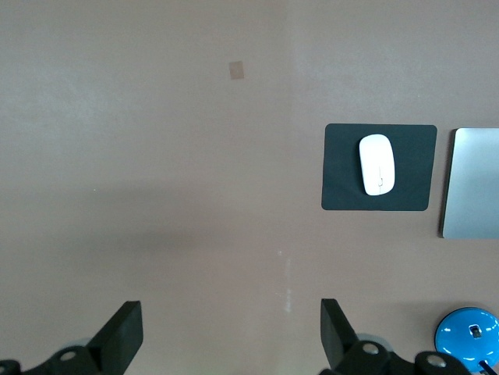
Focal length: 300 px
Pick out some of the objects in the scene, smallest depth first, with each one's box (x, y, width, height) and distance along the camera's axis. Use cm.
white computer mouse: [359, 134, 36, 61]; 53.9 cm
black mouse pad: [322, 123, 115, 88]; 55.3 cm
silver laptop: [443, 128, 56, 110]; 57.3 cm
blue round device: [435, 307, 64, 66]; 59.7 cm

